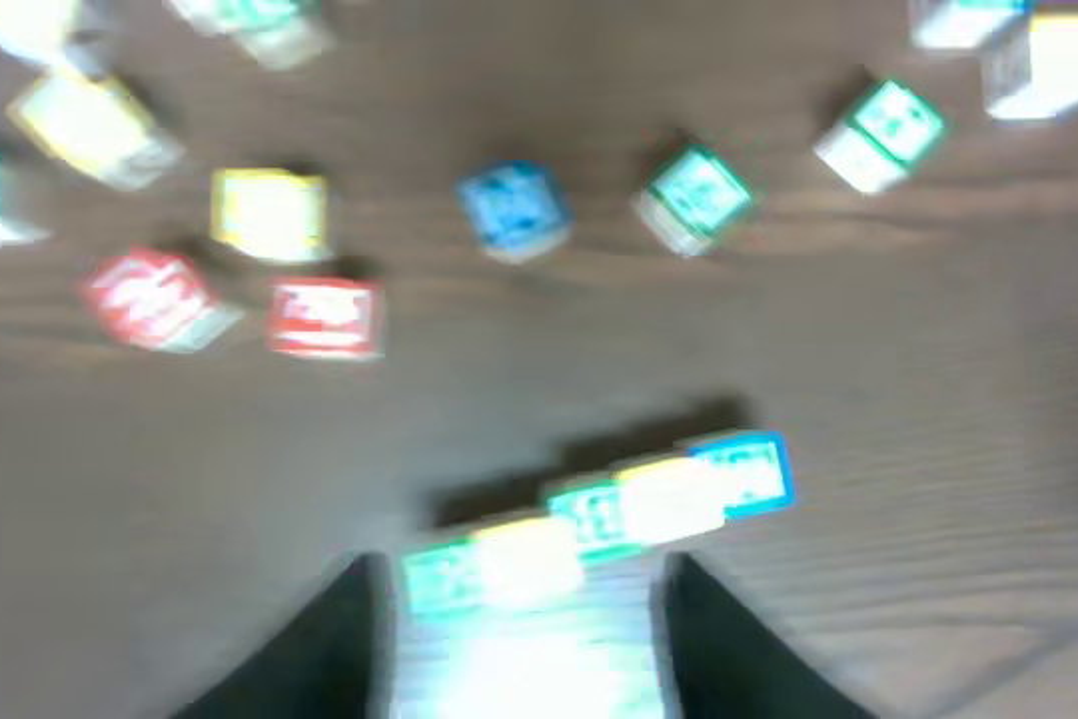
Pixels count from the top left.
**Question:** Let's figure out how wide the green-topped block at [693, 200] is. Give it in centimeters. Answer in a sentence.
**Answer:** Side to side, the width of the green-topped block at [693, 200] is about 4.2 centimeters.

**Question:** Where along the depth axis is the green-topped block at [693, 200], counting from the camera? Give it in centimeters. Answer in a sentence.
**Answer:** In this image, the depth of the green-topped block at [693, 200] is roughly 26.5 centimeters.

